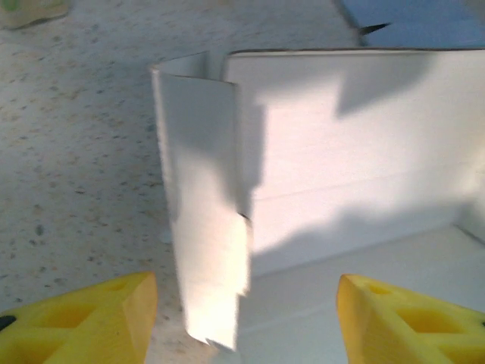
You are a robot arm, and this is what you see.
**Is the box at column 317, row 166 closer to the left or right edge of the photo?**
right

**If I poke the box at column 317, row 166 on its right side, will it slide toward the centre of the photo?**
yes

